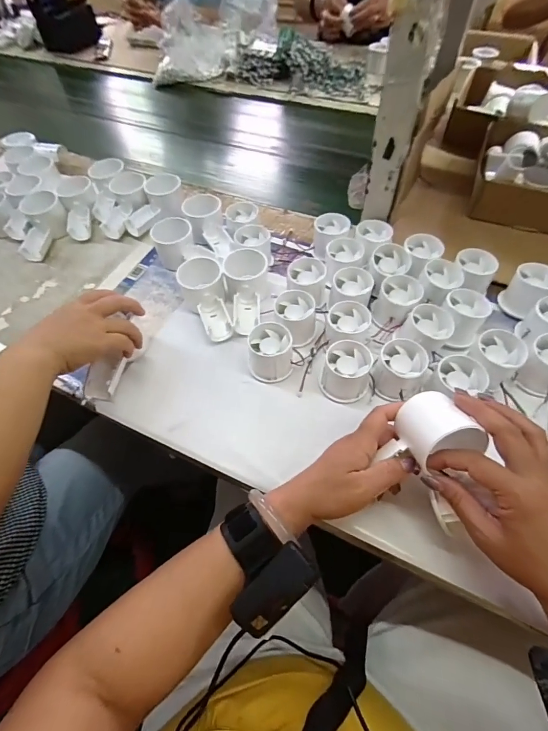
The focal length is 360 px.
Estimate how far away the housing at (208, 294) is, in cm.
48.9
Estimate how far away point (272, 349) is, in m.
0.412
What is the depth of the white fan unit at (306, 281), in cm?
49.0
